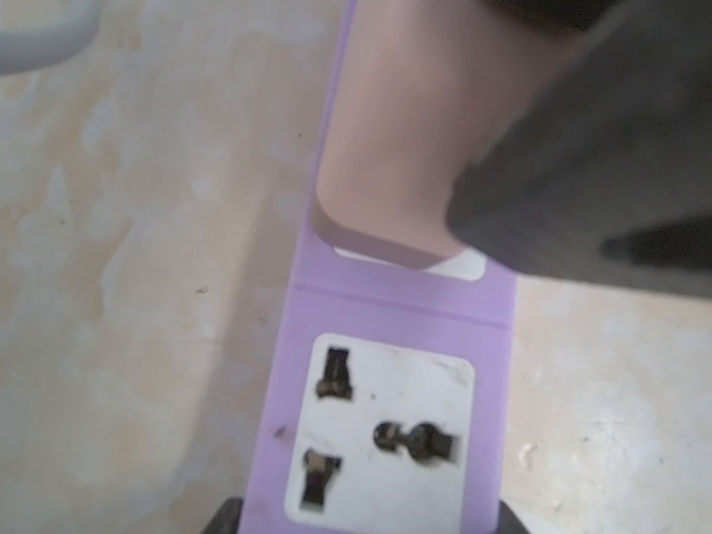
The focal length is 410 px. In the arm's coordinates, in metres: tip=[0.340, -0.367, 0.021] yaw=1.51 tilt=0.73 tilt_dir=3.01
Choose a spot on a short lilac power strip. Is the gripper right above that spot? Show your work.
Short lilac power strip: at (367, 523)
Spot straight below the gripper: (344, 495)
Error right in the image ≈ 0.002 m
Error up in the image ≈ 0.002 m
Image right, in the arm's axes = (cos(yaw), sin(yaw)) = (cos(1.51), sin(1.51)) = (0.061, 0.998)
Image up, in the arm's axes = (-sin(yaw), cos(yaw)) = (-0.998, 0.061)
Move = error right * image right + error up * image up = 0.002 * (0.061, 0.998) + 0.002 * (-0.998, 0.061) = (-0.002, 0.002) m
Target = tip + move = (0.340, -0.367) + (-0.002, 0.002) = (0.338, -0.365) m
Length of the move = sqrt((-0.002)^2 + 0.002^2) = 0.003 m
Lined up (within 0.02 m)? 0.003 < 0.02, so yes
